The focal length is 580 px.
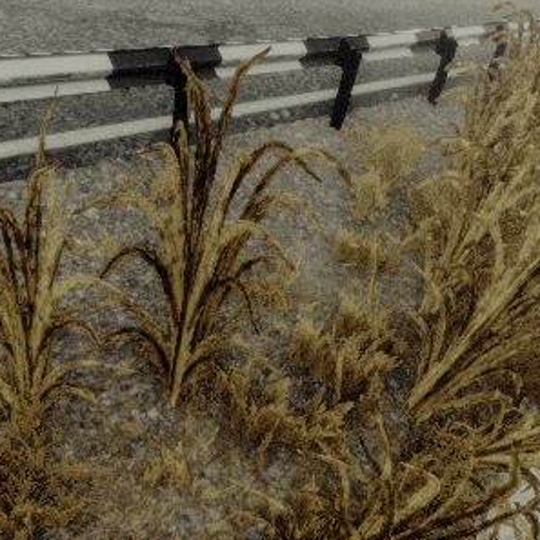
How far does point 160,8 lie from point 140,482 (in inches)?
243

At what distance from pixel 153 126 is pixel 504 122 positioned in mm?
3084

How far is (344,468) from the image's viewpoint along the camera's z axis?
1827 millimetres

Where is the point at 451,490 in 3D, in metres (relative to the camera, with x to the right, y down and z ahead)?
(0.92, 1.09, 2.89)

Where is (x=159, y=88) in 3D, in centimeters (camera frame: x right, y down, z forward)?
(-103, -178, 582)

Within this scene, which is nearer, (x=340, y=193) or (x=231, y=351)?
(x=231, y=351)

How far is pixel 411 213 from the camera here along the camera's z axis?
5.04 m

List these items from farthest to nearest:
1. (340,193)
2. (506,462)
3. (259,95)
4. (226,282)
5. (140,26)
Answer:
(140,26), (259,95), (340,193), (506,462), (226,282)

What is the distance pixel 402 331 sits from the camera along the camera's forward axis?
4.04 m

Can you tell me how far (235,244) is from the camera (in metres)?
2.74

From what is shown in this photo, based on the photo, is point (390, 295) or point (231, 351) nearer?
point (231, 351)

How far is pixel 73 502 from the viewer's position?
9.51ft

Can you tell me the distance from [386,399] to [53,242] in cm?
216

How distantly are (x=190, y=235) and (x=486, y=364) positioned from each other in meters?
1.63

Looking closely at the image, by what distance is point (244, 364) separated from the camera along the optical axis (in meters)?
3.62

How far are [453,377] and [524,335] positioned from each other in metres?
0.62

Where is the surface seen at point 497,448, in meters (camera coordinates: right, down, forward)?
(1.23, 0.95, 3.04)

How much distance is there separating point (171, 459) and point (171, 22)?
5.71 m

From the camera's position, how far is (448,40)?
695cm

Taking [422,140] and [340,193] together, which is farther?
[422,140]

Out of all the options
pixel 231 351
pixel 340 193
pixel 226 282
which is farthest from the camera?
pixel 340 193

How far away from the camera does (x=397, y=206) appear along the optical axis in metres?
5.32

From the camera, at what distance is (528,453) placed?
285 cm
